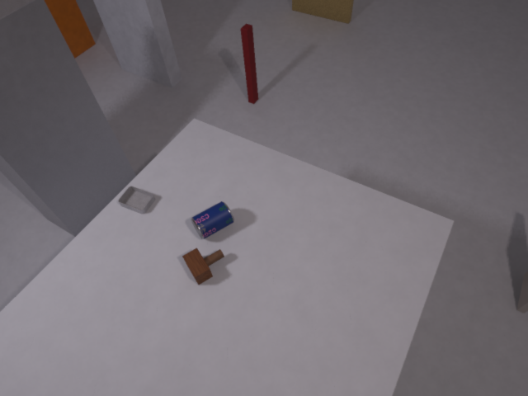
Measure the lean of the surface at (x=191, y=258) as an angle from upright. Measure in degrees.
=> About 90°.
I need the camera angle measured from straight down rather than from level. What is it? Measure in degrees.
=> About 36°.
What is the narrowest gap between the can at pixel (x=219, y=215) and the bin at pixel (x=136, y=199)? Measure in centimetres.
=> About 17.4 centimetres.
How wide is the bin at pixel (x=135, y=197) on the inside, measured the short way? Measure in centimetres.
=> About 6.8 centimetres.
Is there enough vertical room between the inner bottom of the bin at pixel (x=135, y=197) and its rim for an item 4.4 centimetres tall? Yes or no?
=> No.
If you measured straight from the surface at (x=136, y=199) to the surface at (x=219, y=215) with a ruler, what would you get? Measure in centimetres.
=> About 32.6 centimetres.
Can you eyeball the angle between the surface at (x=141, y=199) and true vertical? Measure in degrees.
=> About 90°.
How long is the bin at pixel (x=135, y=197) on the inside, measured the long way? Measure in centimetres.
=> About 9.5 centimetres.
